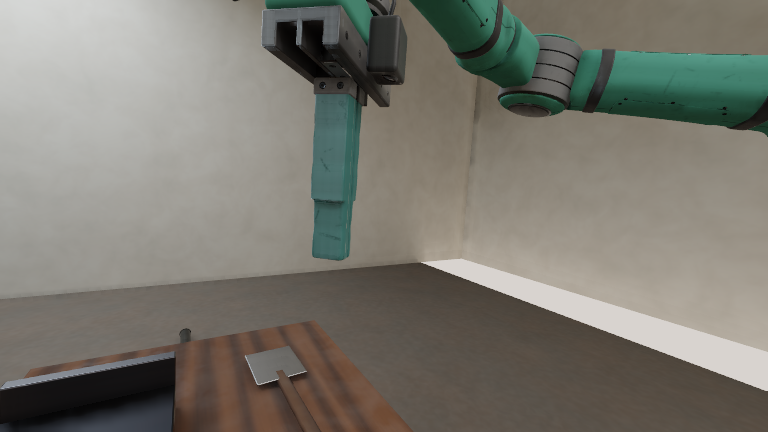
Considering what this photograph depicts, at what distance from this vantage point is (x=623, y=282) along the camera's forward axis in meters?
3.424

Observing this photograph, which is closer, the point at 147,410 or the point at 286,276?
the point at 147,410

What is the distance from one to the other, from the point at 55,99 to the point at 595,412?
448.4cm

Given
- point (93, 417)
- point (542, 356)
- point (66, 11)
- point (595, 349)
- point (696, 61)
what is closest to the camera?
point (93, 417)

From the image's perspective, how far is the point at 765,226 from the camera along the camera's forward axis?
2.590 m

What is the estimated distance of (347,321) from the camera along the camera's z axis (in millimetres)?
2635

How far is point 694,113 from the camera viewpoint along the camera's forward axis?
1.340ft

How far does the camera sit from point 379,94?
0.839ft

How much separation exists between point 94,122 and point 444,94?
163.67 inches

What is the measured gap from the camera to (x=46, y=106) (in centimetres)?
264.2

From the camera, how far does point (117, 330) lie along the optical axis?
2.241 metres

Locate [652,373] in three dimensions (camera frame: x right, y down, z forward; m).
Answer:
(1.800, 1.056, 2.133)

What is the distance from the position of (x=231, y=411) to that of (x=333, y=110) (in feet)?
1.356

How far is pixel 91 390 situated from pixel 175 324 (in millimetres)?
2453

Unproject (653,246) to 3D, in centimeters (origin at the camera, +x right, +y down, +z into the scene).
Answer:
(271.7, 30.7, 320.7)

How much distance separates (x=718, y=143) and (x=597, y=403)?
2663mm

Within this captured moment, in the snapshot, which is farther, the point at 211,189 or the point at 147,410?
the point at 211,189

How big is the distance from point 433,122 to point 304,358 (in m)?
4.639

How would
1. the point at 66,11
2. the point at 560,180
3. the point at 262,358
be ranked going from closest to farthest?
the point at 262,358, the point at 66,11, the point at 560,180

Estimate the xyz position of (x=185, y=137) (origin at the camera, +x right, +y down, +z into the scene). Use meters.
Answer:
(-1.979, -0.783, 3.172)

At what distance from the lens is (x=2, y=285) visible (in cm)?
262.1

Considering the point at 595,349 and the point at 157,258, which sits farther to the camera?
the point at 157,258

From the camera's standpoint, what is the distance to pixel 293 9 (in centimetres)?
17.2
